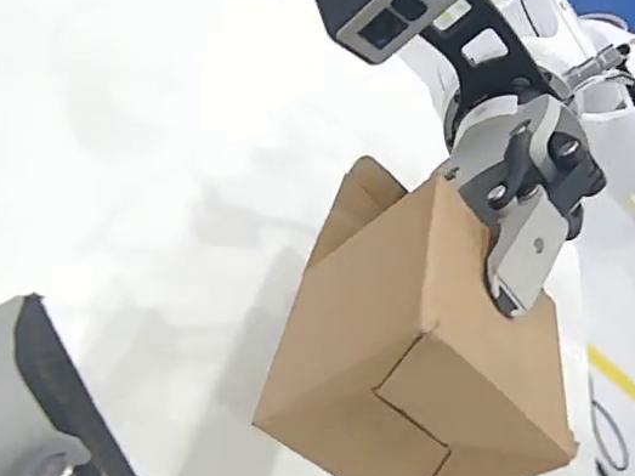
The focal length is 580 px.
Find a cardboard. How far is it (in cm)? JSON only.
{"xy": [402, 383], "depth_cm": 17.3}
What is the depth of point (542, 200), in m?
0.216
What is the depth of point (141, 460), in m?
0.250
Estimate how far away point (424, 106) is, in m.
0.648
